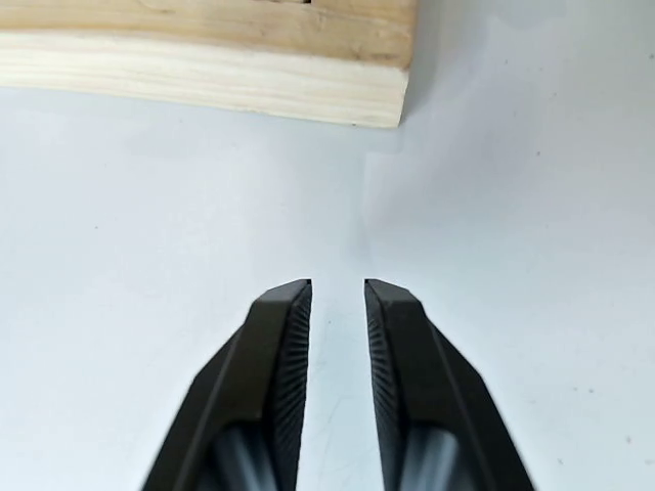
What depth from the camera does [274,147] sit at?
5.00 inches

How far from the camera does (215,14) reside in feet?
0.309

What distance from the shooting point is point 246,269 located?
123 mm

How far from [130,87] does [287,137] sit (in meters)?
0.067

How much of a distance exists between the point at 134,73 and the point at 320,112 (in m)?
0.071

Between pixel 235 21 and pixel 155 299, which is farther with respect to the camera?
pixel 155 299

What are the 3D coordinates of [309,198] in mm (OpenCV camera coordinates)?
(-10, -28, 124)

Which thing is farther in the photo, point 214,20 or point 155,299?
point 155,299

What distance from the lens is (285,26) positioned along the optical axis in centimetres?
9.3

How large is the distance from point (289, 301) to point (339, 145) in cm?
7.8

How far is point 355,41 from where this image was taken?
9.2cm

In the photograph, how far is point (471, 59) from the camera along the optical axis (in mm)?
125

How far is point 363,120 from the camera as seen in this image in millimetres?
123

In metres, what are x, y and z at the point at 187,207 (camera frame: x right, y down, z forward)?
(-0.061, -0.025, 0.128)

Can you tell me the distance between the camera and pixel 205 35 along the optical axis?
95 mm

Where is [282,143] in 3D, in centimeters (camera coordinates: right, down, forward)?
(-2.1, -5.1, 12.7)

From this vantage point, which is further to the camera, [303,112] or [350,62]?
[303,112]

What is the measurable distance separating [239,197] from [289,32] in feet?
0.195

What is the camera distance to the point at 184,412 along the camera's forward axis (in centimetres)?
6.1

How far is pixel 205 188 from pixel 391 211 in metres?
0.077
